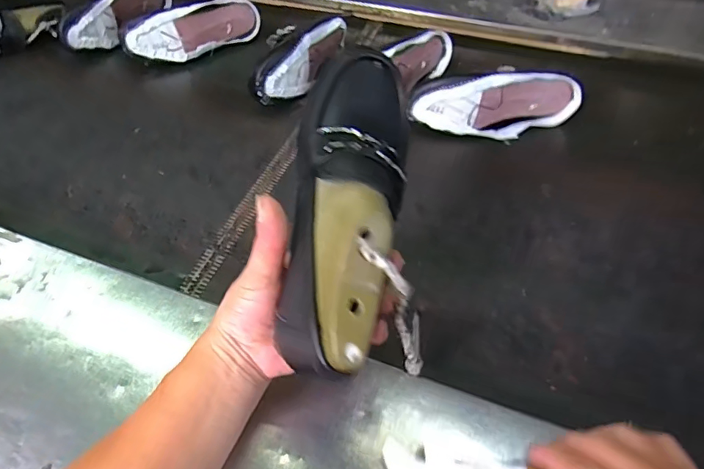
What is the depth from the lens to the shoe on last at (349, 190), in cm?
32.7
